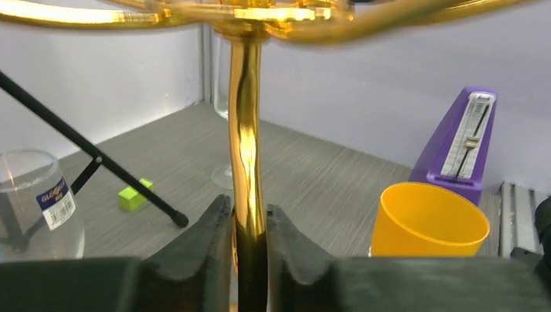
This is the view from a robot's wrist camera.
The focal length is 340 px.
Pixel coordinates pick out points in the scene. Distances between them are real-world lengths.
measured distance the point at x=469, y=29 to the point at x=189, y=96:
64.2 cm
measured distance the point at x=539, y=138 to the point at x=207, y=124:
65.1 cm
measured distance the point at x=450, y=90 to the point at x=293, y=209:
38.5 cm
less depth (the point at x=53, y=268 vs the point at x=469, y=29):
the point at x=53, y=268
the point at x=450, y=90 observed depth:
65.2 cm
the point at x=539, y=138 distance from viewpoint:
61.2 cm
